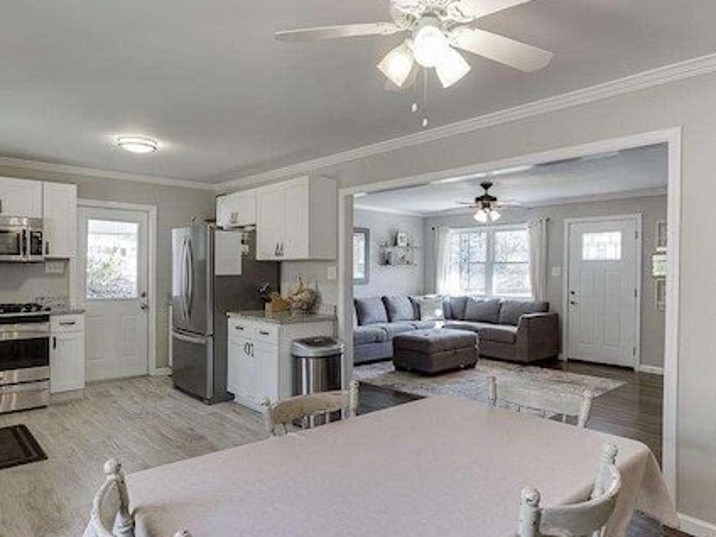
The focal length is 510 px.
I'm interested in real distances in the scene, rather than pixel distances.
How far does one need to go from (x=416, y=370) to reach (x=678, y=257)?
4.07 m

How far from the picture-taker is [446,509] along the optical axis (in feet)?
4.11

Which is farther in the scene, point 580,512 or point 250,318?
point 250,318

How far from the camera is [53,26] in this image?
7.43ft

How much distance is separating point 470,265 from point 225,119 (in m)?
6.11

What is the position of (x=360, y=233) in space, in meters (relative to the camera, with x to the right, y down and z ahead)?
(0.04, -0.56, 8.29)

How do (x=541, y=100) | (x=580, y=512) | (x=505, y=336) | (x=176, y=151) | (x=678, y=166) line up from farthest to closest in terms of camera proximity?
(x=505, y=336) → (x=176, y=151) → (x=541, y=100) → (x=678, y=166) → (x=580, y=512)

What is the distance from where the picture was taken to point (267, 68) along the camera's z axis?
2.74 meters

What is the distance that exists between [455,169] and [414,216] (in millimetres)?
5471

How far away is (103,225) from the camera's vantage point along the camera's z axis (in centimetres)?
559

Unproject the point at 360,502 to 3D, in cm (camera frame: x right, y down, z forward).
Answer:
(1, 59, 128)

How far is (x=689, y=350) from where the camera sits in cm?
262

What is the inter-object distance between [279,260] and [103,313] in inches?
84.4

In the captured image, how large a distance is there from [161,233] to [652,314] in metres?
6.20

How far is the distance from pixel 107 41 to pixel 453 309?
6.76m

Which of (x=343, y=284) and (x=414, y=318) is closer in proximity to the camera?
(x=343, y=284)

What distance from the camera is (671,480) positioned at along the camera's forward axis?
8.73 ft

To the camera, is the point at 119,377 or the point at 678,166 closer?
the point at 678,166

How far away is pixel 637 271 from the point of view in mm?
6754

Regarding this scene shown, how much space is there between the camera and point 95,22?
7.33ft

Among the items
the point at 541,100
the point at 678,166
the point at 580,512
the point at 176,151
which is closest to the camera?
the point at 580,512

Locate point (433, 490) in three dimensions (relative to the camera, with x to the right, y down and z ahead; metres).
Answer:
(0.20, 0.59, 1.36)

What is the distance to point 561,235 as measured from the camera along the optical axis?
24.9ft
